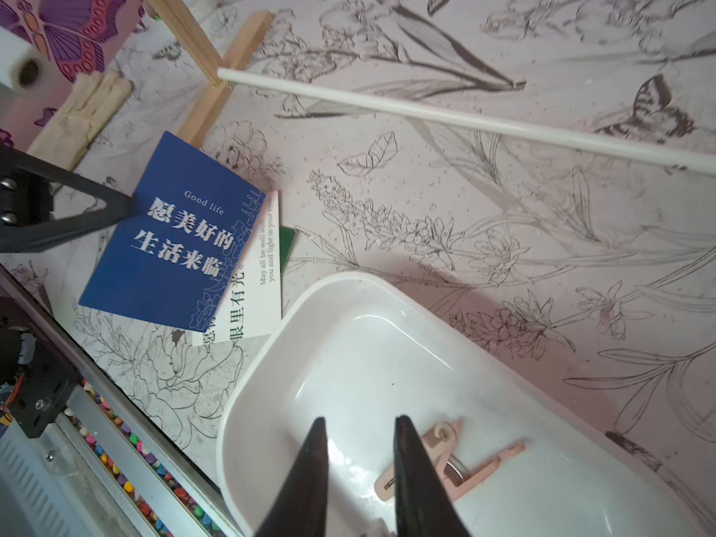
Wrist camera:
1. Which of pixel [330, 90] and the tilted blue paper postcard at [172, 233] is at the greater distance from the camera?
pixel [330, 90]
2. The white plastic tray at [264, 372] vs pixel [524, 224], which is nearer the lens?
white plastic tray at [264, 372]
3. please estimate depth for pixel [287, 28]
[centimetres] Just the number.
40.8
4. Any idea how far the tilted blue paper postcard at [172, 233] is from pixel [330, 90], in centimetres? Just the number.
21.4
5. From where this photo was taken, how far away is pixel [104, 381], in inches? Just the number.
12.9
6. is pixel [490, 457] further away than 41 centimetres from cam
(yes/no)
no
